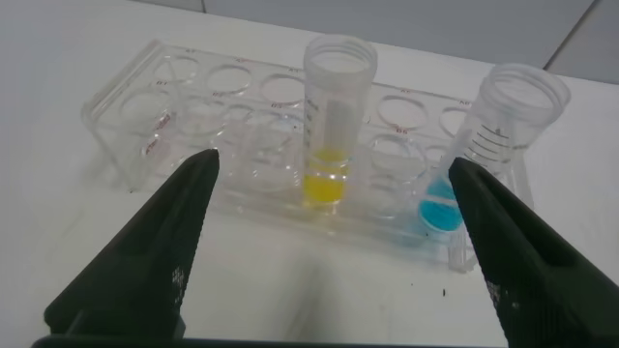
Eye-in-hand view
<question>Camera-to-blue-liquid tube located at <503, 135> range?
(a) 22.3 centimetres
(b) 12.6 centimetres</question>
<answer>(b) 12.6 centimetres</answer>
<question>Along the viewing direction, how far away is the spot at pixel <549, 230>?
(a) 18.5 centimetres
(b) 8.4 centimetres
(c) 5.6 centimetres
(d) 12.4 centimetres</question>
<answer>(b) 8.4 centimetres</answer>
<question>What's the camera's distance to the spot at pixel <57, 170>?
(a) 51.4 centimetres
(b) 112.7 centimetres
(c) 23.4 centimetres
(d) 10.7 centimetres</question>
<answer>(c) 23.4 centimetres</answer>
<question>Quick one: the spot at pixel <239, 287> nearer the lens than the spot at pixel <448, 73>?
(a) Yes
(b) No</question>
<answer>(a) Yes</answer>
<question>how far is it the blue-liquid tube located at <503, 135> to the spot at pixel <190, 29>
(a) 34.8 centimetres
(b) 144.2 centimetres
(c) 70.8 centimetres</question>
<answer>(a) 34.8 centimetres</answer>
